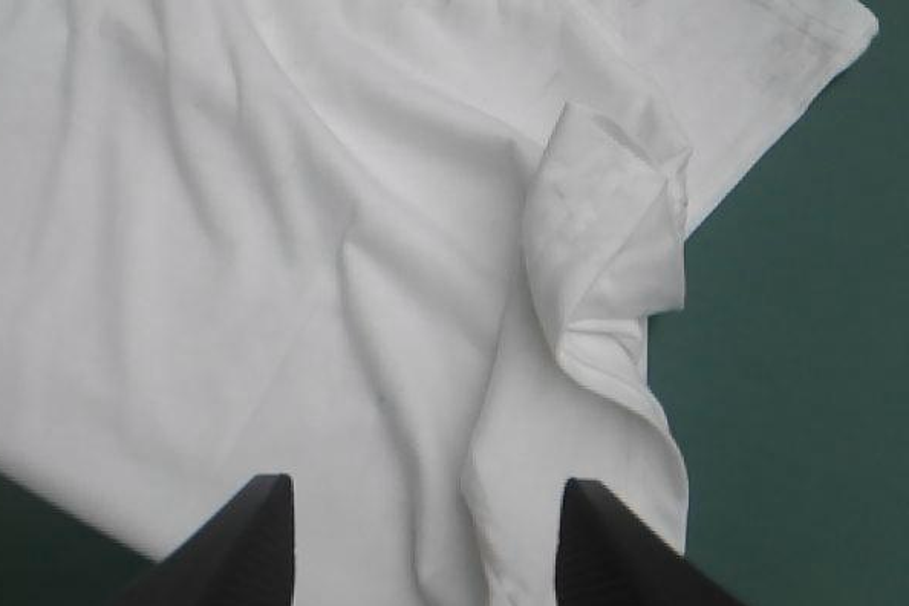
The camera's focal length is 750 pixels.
[request] Gripper aimed at the T-shirt at (x=236, y=260), within 4 centimetres?
[reply] no
[request] Advance the TCP 30 centimetres along its approach direction: would it remain short of the T-shirt at (x=236, y=260)?
[reply] no
